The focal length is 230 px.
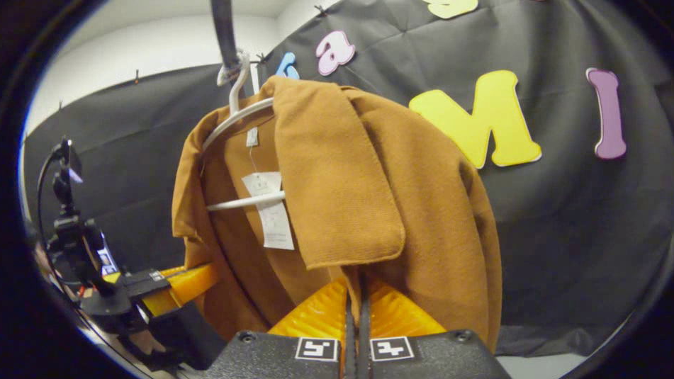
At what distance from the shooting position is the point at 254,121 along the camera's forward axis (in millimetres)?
203

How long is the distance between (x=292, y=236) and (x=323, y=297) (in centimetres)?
9.6

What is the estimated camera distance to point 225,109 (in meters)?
0.224

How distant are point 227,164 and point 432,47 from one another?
729mm

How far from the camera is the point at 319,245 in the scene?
111 millimetres

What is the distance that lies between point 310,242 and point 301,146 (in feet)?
0.200

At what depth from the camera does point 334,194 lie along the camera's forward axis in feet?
0.374

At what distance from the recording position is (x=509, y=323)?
1.735 ft

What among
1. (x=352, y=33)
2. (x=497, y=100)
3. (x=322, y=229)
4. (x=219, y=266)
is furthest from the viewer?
(x=352, y=33)

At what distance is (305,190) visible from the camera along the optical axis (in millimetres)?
123

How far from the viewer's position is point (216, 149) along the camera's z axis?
0.236 meters

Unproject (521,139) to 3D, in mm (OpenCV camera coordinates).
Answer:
(479, -148, 433)

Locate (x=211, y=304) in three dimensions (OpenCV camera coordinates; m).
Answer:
(-0.143, 0.144, 0.194)

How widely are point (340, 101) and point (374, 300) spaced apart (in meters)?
0.129

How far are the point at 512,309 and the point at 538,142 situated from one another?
25.97 inches

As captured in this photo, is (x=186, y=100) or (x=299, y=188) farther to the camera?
(x=186, y=100)

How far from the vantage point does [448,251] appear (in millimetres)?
105

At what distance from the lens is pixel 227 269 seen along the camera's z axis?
214 mm

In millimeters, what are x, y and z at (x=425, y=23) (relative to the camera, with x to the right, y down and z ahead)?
(292, -658, 540)

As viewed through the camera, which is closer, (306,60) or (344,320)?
(344,320)

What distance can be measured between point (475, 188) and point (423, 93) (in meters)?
0.632

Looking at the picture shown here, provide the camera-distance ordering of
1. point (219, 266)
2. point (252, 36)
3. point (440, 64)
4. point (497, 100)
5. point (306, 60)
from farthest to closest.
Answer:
point (252, 36), point (306, 60), point (440, 64), point (497, 100), point (219, 266)

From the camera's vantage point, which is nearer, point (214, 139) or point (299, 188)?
point (299, 188)
